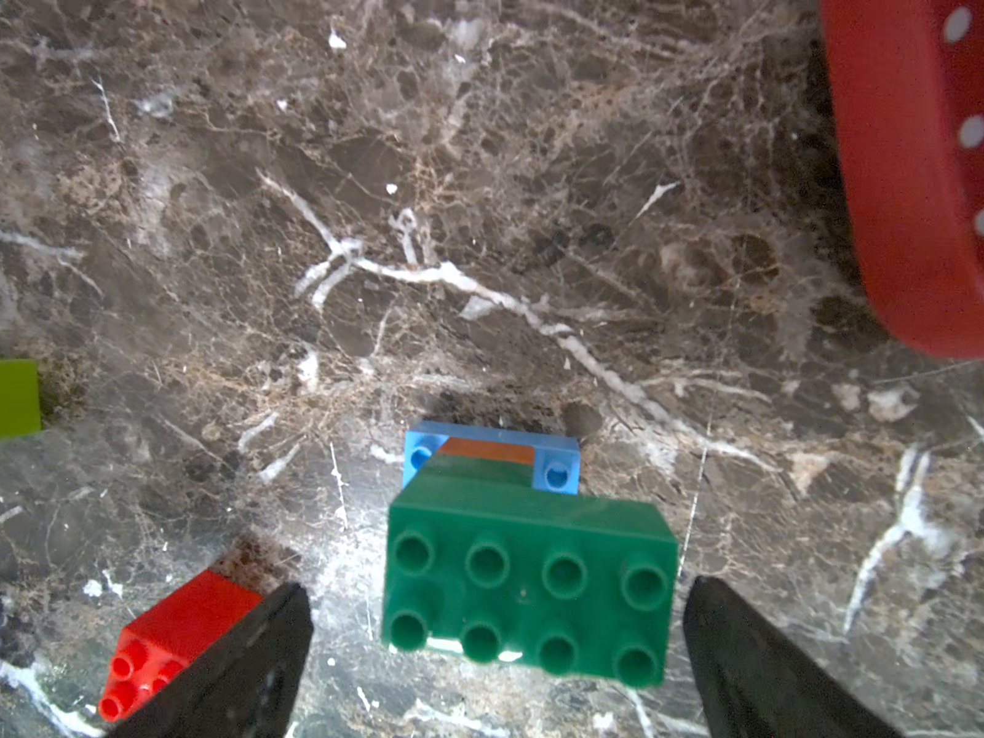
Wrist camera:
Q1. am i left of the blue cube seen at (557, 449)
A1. Yes

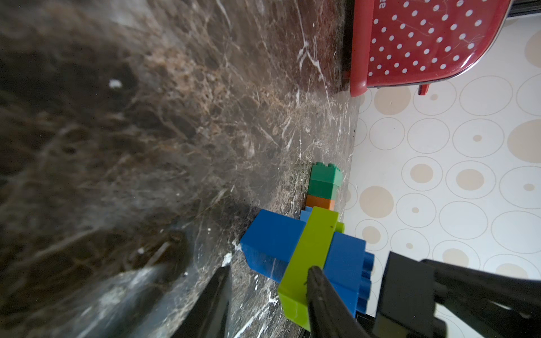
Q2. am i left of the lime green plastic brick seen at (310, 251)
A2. Yes

